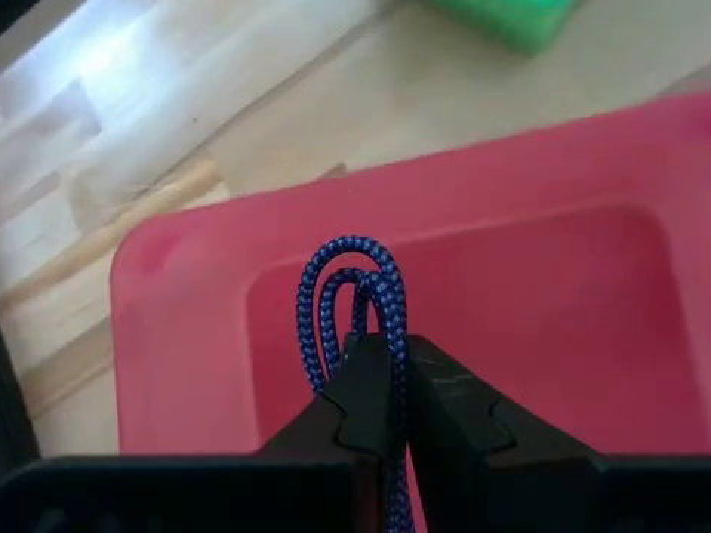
Out of the spot at (652, 350) and the spot at (3, 416), which is closer in? -> the spot at (652, 350)
Along the viewing direction, how far away is the spot at (594, 436)? [inches] No need to be exact. -> The spot at (594, 436) sits about 7 in away.
is the spot at (445, 128) further away than 4.5 in from cam -> yes
